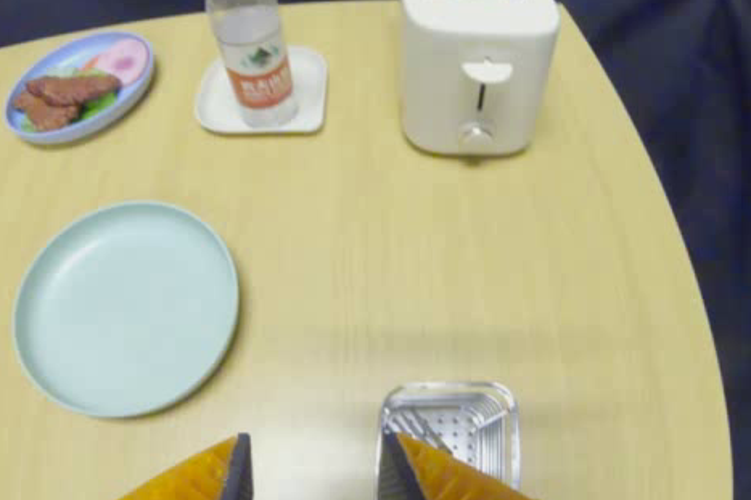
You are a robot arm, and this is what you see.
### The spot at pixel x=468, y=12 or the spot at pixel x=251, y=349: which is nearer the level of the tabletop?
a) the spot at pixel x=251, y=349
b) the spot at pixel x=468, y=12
a

